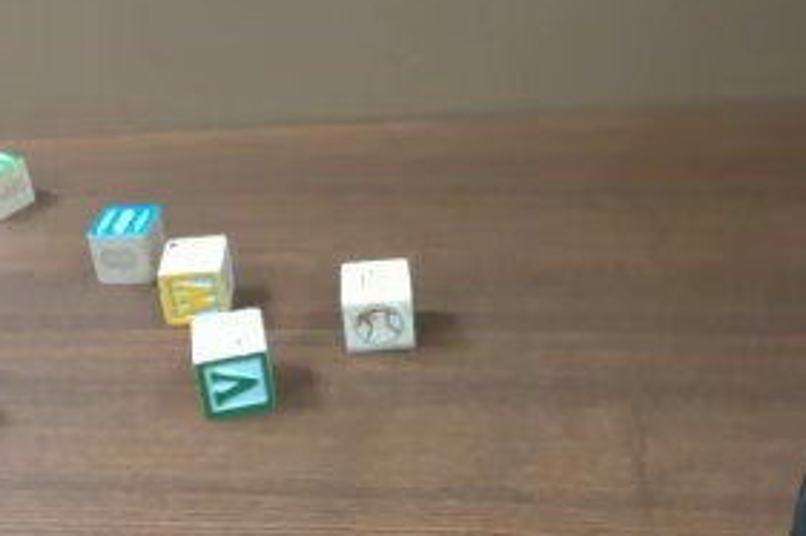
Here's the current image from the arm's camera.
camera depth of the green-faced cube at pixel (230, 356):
368 millimeters
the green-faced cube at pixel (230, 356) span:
41 millimeters
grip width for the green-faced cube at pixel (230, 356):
28 millimeters
